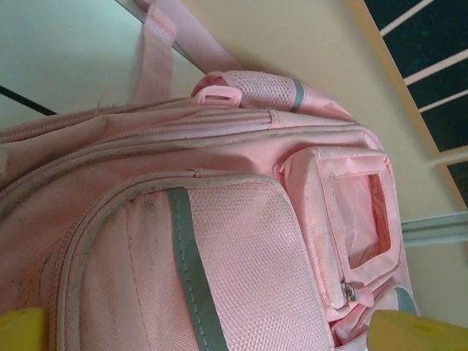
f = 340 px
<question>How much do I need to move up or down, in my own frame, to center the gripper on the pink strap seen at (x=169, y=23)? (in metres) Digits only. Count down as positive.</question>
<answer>-0.083</answer>
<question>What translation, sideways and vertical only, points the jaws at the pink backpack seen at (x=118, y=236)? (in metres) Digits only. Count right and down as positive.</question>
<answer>[-0.030, -0.013]</answer>
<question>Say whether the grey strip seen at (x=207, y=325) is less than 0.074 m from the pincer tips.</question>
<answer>yes</answer>
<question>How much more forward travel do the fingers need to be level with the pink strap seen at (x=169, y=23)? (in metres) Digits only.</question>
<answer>0.205</answer>
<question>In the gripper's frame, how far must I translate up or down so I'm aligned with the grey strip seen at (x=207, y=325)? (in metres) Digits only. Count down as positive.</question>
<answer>0.025</answer>
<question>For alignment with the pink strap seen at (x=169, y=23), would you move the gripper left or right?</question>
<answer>left</answer>
